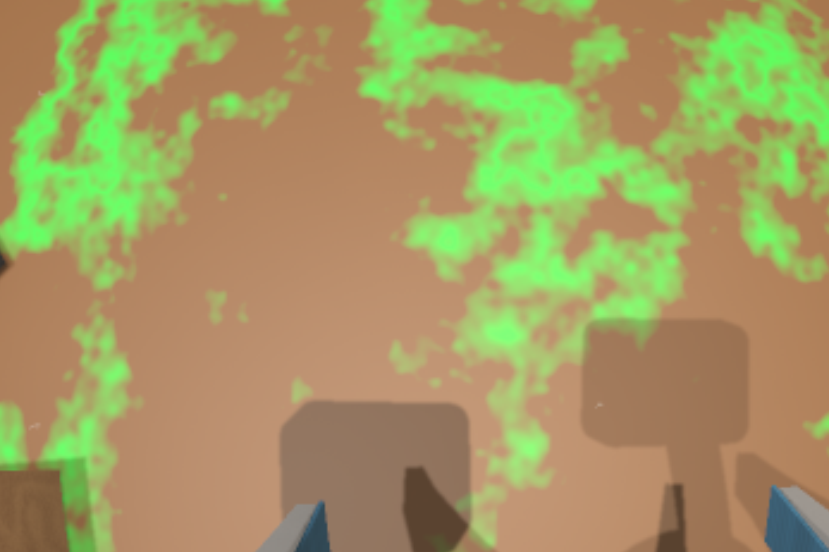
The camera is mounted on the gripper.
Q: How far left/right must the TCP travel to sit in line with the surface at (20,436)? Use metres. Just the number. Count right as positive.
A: -0.169
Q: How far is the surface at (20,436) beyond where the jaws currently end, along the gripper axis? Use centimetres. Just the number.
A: 6.4
